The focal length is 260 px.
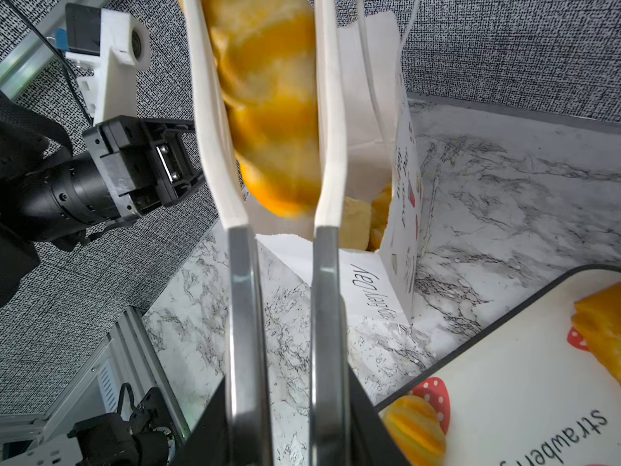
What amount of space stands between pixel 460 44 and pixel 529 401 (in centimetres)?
49.1

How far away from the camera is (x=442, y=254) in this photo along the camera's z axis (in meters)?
0.396

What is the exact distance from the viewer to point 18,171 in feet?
0.567

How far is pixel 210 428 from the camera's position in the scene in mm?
60

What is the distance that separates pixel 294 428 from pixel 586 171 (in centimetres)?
51.4

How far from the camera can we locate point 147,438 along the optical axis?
0.393 meters

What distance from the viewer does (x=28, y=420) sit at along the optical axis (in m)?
0.539

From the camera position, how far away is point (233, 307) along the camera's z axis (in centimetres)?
6.6

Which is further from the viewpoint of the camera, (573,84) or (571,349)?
(573,84)

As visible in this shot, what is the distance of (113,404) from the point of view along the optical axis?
0.500 meters

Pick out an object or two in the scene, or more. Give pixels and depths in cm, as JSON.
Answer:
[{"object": "long braided loaf", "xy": [274, 101], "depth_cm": 10.5}]

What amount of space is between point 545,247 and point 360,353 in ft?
0.890

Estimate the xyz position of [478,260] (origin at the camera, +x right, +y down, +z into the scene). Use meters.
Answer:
(0.228, 0.035, 0.376)

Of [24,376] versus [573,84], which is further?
[24,376]

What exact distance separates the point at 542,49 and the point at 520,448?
1.576 feet

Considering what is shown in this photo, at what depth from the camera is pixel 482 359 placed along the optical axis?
0.327 m

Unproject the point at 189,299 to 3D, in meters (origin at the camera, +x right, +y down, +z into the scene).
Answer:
(-0.261, 0.133, 0.545)

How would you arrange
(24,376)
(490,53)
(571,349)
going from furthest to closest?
(24,376)
(490,53)
(571,349)
